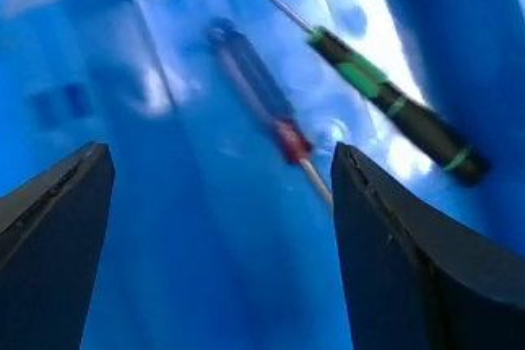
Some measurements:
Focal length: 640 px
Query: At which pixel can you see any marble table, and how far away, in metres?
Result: I can't tell, because I don't see any marble table.
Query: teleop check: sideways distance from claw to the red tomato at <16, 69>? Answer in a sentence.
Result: This photo doesn't show any red tomato.
